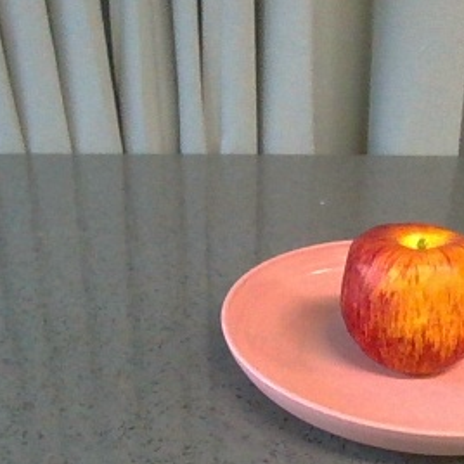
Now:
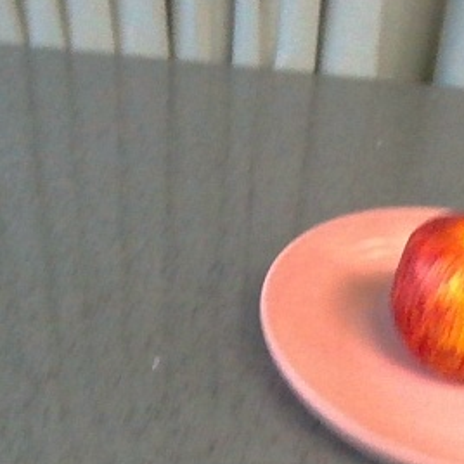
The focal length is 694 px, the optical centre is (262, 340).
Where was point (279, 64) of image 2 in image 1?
[225, 150]
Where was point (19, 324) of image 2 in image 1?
out of view
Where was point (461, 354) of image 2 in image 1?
[409, 339]
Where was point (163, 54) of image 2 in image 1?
[116, 151]
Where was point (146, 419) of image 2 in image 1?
[121, 433]
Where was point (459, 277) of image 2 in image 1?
[397, 268]
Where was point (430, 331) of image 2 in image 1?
[378, 321]
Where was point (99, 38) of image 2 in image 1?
[56, 142]
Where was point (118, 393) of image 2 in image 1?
[92, 415]
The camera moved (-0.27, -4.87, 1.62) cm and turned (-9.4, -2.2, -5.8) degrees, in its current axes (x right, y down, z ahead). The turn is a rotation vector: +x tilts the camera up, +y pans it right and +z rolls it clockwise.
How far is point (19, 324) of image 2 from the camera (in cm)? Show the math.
In image 1: out of view, so can't triangulate
Estimated depth ≈ 33.7 cm
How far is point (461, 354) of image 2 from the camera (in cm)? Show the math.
In image 1: (409, 339)
Lens distortion: small
With the camera's turn undone = (409, 339) rotated by (9.4, 2.2, 5.8) degrees = (444, 240)
Parallax in y = 240 − 354 = -114 px
Pixels from centre = 240 − 340 = -100 px
Depth = (focal length × move down − pixels from centre × move ahead) / parallax = (694 × (-4.87) − (-100) × 1.62) / (-114) = (-3379.78 − (-162)) / (-114) = -3217.78 / (-114) = 28.2 cm
